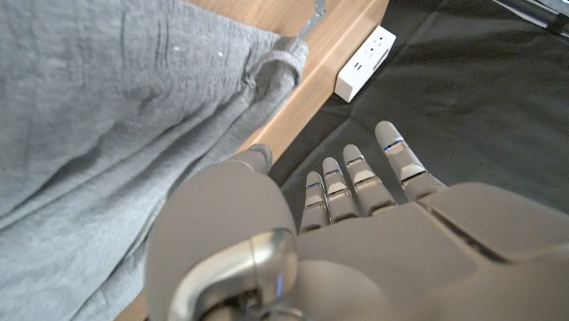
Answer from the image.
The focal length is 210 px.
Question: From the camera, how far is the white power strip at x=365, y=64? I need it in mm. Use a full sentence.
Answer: The depth of the white power strip at x=365, y=64 is 485 mm.

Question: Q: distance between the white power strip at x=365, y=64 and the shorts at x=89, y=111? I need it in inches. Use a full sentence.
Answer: The estimated distance from the shorts at x=89, y=111 to the white power strip at x=365, y=64 is 19.7 in.

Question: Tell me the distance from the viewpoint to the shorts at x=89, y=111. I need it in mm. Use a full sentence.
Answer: The z-distance from the camera to the shorts at x=89, y=111 is 104 mm.

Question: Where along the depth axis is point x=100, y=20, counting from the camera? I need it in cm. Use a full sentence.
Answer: In this image, the depth of point x=100, y=20 is roughly 8.8 cm.

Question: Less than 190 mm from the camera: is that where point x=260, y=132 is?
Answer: No.

